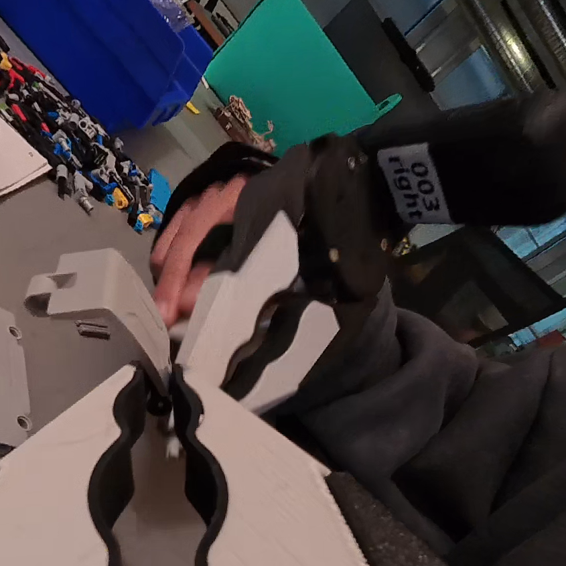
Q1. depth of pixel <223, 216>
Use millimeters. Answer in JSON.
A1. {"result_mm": 277}

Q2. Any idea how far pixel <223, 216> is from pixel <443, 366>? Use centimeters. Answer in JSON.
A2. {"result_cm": 22.4}

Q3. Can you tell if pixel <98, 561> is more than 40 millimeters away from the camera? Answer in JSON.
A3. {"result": true}

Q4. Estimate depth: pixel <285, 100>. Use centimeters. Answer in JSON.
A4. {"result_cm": 150.7}

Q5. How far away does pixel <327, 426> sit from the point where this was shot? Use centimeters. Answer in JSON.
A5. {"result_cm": 39.9}

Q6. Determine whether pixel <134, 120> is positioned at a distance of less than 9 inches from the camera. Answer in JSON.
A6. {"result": false}

